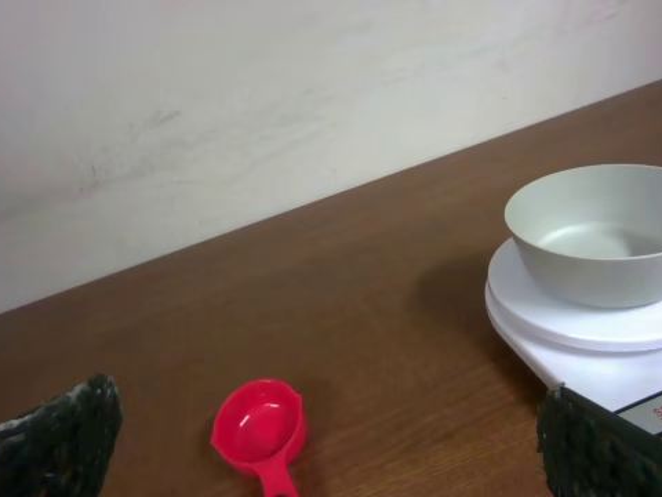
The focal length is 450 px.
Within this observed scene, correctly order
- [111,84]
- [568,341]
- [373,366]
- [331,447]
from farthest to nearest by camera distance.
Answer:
[111,84] > [373,366] > [331,447] > [568,341]

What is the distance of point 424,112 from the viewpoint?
62.4 centimetres

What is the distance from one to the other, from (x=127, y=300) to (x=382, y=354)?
1.135 ft

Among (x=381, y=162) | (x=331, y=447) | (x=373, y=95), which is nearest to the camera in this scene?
(x=331, y=447)

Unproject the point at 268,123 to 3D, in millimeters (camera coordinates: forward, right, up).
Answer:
(582, -81, 162)

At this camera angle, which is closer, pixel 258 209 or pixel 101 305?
pixel 101 305

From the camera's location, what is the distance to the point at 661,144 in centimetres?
49.3

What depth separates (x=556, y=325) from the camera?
0.268 m

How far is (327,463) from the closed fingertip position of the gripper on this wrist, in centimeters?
20.8

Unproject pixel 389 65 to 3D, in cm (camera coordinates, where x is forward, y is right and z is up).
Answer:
(58.6, 7.7, 24.0)

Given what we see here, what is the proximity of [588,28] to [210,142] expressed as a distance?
55.3 centimetres

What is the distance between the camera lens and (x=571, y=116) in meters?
0.632

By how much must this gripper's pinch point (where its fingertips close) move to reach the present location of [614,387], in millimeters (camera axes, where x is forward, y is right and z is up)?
(143, 153, -41)

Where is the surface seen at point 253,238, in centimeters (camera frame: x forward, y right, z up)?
(59.0, -10.2, 1.4)

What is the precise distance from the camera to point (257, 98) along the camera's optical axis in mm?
566

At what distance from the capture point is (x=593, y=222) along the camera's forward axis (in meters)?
0.329

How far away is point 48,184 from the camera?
55.1 cm

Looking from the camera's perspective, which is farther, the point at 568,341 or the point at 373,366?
the point at 373,366

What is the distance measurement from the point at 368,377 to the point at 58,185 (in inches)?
18.22

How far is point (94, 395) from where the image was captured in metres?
0.086

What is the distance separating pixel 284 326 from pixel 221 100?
310 millimetres

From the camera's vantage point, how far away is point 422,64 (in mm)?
595

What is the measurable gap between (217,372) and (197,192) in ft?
0.959

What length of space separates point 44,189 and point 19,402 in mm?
260

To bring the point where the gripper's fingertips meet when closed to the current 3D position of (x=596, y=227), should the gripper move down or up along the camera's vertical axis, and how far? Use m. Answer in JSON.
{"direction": "up", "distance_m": 0.050}

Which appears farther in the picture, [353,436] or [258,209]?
[258,209]

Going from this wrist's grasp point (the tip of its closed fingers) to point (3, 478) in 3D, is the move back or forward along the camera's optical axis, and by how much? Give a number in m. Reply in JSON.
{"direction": "back", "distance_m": 0.032}
